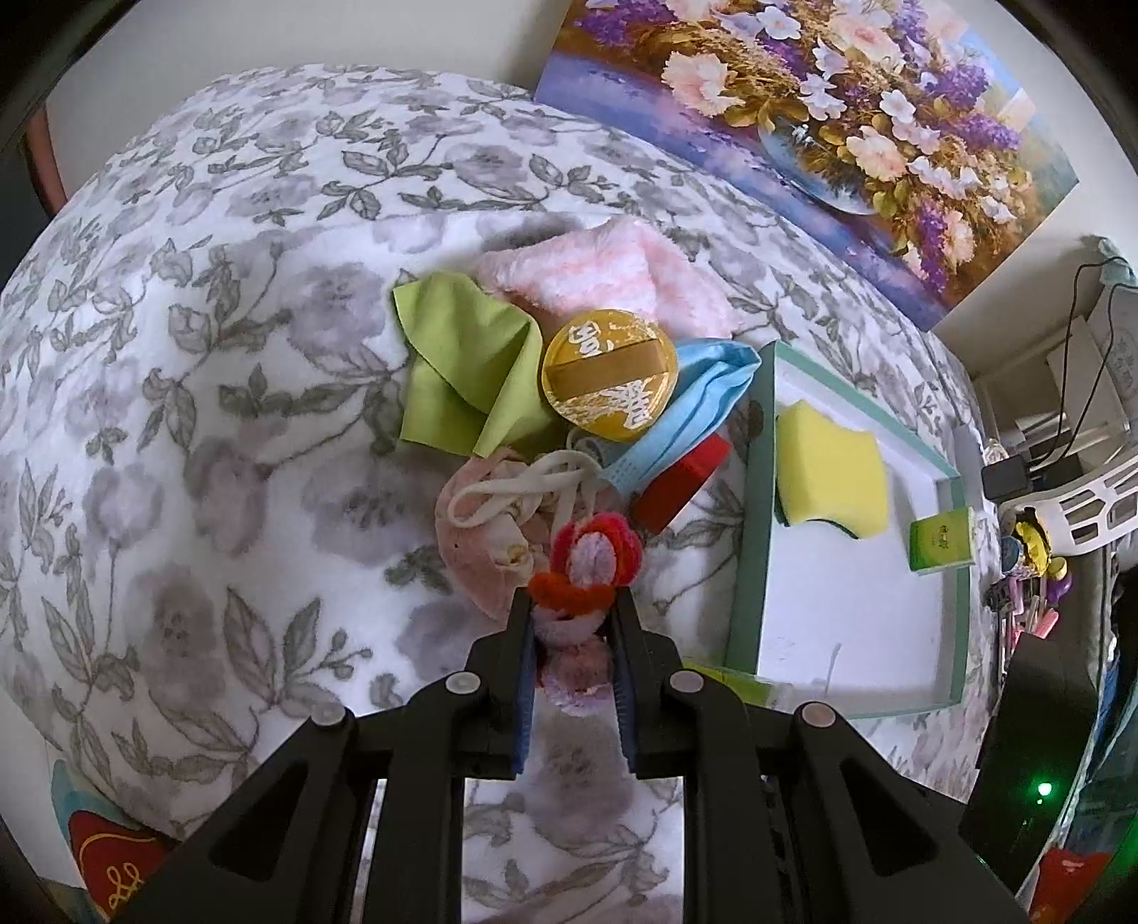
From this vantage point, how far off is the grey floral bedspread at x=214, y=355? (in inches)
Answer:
6.8 in
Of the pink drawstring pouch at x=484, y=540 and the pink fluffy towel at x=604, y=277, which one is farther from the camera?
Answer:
The pink fluffy towel
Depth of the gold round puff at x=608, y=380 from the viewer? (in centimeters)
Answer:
15.8 cm
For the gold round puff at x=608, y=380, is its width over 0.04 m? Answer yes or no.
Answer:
Yes
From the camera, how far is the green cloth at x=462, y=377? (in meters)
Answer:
0.197 m
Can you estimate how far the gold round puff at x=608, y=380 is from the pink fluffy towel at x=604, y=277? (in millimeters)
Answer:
59 mm
